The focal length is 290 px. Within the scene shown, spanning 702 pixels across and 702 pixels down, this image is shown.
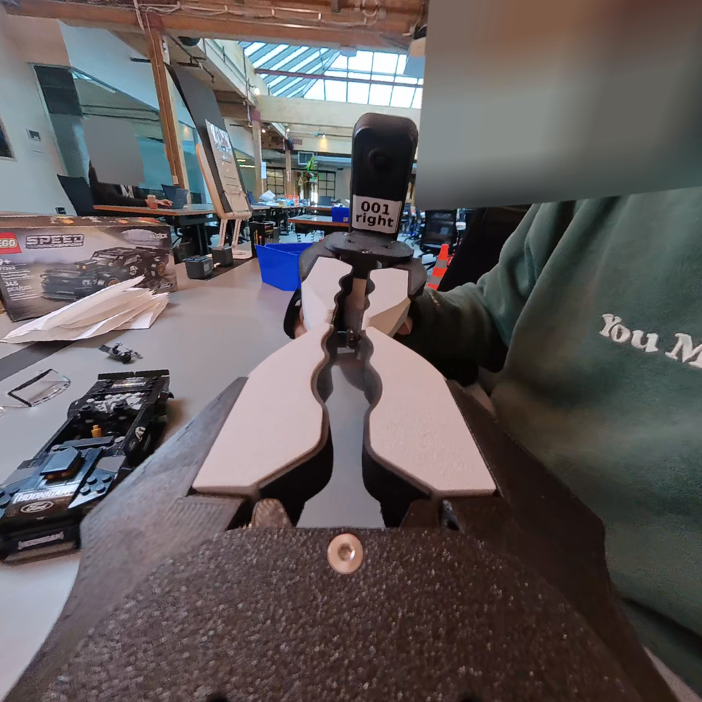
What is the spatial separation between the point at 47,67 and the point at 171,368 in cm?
687.1

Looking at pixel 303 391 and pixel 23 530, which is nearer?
pixel 303 391

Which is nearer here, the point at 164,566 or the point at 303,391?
the point at 164,566

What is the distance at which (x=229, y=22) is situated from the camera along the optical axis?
3.860 meters

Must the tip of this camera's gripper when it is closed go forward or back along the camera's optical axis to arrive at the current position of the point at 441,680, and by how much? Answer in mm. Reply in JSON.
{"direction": "back", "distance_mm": 106}

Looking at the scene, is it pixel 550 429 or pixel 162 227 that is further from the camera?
pixel 162 227

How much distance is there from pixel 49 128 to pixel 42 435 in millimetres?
6862

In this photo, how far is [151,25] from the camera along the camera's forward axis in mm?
3857

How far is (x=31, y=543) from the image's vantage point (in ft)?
0.574

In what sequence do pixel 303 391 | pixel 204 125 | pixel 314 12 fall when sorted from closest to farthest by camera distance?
pixel 303 391, pixel 204 125, pixel 314 12

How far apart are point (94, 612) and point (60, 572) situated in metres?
0.200

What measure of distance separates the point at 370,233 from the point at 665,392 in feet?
0.748

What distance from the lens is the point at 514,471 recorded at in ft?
0.221

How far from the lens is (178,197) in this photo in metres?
3.163

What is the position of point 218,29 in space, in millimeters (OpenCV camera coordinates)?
(-1761, -4267, 3913)

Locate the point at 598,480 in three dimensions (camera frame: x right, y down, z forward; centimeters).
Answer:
(15.9, 8.3, 18.9)

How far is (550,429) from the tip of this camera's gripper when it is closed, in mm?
207

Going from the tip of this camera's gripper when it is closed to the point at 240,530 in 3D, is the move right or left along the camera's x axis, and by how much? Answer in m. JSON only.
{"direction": "left", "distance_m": 0.018}

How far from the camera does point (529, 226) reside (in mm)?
328

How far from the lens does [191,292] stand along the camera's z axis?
67.3cm

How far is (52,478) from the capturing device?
0.191 m

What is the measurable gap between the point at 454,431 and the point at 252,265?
3.560 feet

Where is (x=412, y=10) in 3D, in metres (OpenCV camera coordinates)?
(0.781, -4.344, 3.757)

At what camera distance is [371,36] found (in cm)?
393.0

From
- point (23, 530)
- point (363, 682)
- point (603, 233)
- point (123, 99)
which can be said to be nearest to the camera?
point (363, 682)

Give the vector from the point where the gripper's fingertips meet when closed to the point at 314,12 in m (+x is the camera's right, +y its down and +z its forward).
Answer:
(-0.463, -4.351, 3.656)
